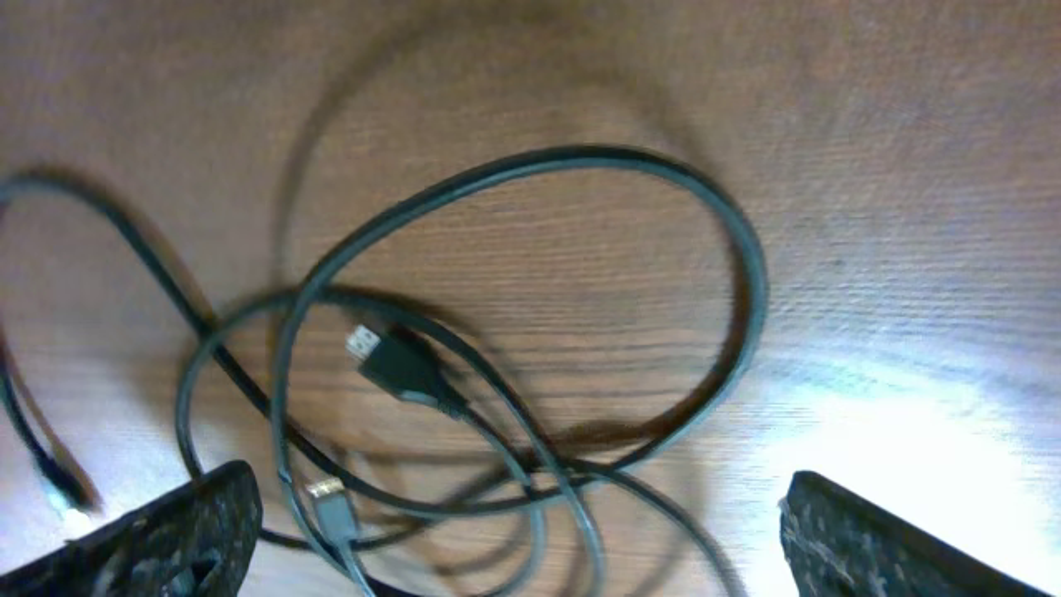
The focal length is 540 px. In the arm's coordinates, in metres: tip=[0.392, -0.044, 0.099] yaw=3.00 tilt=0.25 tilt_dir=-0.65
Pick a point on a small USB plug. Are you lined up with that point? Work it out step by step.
Small USB plug: pixel (400, 362)
Going straight down, the gripper lands at: (592, 306)
Error right in the picture ~ -0.076 m
Error up in the picture ~ -0.028 m
Picture right, in the arm's axes = (cos(yaw), sin(yaw)) = (cos(3.00), sin(3.00)) = (-0.990, 0.141)
Picture up, in the arm's axes = (-sin(yaw), cos(yaw)) = (-0.141, -0.990)
Move = error right * picture right + error up * picture up = -0.076 * (-0.990, 0.141) + (-0.028) * (-0.141, -0.990) = (0.079, 0.017) m
Goal = tip + move = (0.392, -0.044) + (0.079, 0.017) = (0.471, -0.027) m
Length of the move = sqrt(0.079**2 + 0.017**2) = 0.081 m
Lined up (within 0.02 m)? 0.081 >= 0.02, so no
